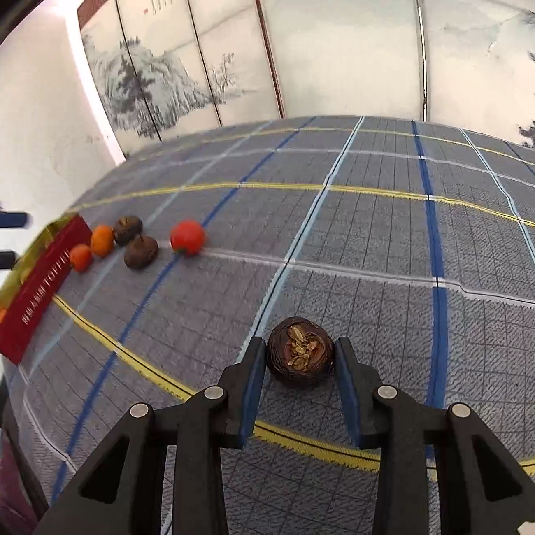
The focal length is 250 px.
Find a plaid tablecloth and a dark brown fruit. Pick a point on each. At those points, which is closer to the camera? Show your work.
Plaid tablecloth: at (383, 230), depth: about 19.0 cm
Dark brown fruit: at (301, 351), depth: about 10.4 cm
Comparison: 10.4 < 19.0
Answer: dark brown fruit
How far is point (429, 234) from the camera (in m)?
0.179
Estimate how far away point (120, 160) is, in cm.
141.0
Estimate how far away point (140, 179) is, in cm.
41.2
